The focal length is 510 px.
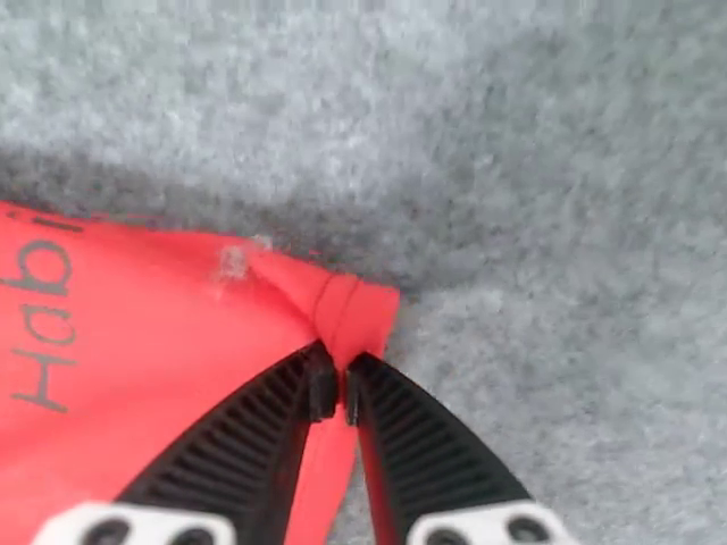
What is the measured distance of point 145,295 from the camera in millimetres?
139

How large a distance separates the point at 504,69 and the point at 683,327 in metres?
0.091

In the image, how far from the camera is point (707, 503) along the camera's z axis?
17.5 cm

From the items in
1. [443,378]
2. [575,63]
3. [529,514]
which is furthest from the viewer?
[443,378]

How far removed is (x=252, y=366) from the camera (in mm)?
146

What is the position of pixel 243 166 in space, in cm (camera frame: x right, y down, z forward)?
(-3.0, -2.7, 13.7)

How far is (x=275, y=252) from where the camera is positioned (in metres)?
0.145

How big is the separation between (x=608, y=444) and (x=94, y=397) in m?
0.158

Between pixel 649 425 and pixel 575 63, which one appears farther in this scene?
pixel 649 425

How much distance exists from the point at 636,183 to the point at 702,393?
0.072 meters

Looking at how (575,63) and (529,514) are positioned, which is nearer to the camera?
(529,514)

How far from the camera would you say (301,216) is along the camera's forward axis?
0.142 m

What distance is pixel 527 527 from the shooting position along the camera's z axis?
0.073 metres

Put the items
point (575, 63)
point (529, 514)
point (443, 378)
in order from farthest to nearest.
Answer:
point (443, 378) > point (575, 63) > point (529, 514)

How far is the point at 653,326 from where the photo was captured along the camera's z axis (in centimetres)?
14.9

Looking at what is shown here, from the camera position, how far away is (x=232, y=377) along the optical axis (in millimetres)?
147

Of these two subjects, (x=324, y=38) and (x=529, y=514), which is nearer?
(x=529, y=514)

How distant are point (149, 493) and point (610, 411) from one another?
13.8 cm

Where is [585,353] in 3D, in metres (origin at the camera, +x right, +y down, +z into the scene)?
(0.067, 0.025, 0.153)

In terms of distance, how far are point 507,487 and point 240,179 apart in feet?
0.322

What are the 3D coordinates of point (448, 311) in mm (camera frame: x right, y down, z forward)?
(26, 13, 149)

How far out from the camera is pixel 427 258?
0.144m

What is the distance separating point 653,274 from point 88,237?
15.4cm
